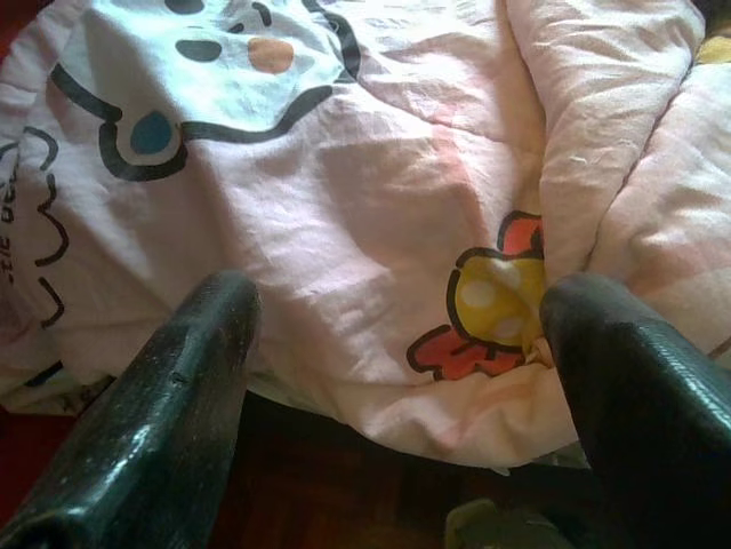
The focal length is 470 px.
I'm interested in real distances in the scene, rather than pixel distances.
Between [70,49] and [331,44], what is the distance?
0.142 meters

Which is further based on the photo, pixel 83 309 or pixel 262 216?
pixel 83 309

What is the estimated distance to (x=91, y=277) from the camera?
24.2 centimetres

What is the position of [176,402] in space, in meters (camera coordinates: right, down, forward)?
(-0.025, 0.017, 0.060)

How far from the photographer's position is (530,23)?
20.9 cm

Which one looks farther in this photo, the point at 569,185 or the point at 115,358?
the point at 115,358

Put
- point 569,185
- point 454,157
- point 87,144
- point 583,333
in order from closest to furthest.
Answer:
point 583,333 < point 569,185 < point 454,157 < point 87,144

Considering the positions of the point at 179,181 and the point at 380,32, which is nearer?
the point at 179,181

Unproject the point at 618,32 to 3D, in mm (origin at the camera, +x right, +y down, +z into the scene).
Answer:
(101, -96, 183)

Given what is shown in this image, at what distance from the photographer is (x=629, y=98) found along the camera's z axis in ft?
0.546

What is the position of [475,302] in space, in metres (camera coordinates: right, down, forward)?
(0.047, 0.013, 0.202)

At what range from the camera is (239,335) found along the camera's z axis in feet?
0.285

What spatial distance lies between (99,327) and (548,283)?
0.231 metres

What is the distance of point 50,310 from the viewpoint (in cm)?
25.7

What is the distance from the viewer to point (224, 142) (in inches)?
8.35

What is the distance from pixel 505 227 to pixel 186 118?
0.153m

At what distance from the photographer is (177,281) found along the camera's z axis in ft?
0.749

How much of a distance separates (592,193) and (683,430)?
4.54 inches

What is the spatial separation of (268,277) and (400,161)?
77 mm

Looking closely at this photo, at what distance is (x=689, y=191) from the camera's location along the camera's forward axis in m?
0.147

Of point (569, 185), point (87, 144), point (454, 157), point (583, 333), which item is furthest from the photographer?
point (87, 144)

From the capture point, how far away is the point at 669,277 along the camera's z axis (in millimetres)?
141

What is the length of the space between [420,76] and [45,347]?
1.019 ft
